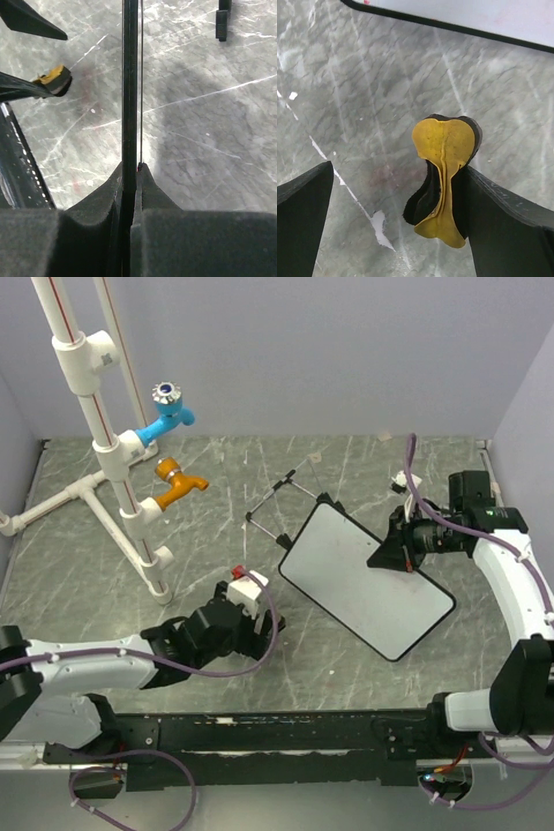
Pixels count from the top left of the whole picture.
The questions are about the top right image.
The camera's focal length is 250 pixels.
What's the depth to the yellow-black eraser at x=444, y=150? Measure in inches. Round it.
5 in
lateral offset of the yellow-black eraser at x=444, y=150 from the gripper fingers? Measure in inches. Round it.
1 in right
